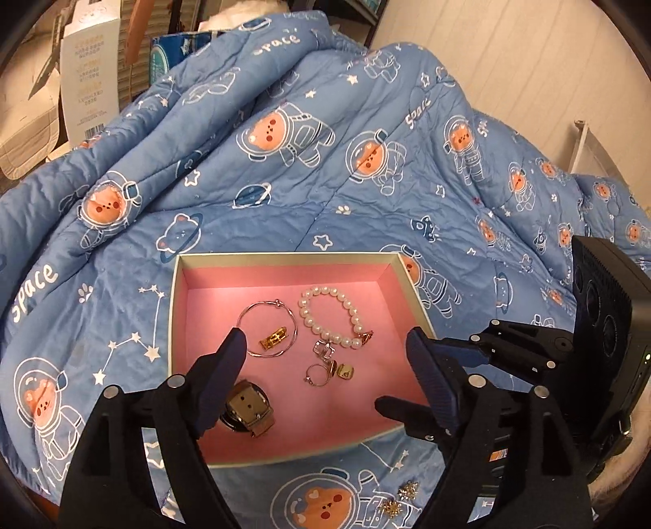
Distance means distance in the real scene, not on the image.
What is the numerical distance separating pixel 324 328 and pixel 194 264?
0.393 feet

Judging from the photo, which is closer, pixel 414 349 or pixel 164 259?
pixel 414 349

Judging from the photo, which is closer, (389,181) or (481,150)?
(389,181)

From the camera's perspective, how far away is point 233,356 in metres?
0.10

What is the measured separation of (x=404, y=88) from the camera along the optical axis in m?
0.28

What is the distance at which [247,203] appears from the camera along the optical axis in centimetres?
28.4

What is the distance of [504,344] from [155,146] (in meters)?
0.34

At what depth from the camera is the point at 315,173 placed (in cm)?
30.3

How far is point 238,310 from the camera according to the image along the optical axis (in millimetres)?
202

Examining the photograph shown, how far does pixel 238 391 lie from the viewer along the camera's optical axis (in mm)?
114

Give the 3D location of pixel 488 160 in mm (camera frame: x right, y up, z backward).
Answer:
(321, 201, -383)

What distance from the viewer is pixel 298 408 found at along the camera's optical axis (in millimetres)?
166

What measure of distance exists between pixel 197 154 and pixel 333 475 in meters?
0.33

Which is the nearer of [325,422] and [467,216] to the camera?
[325,422]

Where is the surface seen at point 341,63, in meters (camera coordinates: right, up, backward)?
(0.023, 0.272, -0.262)

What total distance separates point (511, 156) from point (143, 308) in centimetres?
65.0

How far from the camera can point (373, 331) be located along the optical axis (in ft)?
0.75
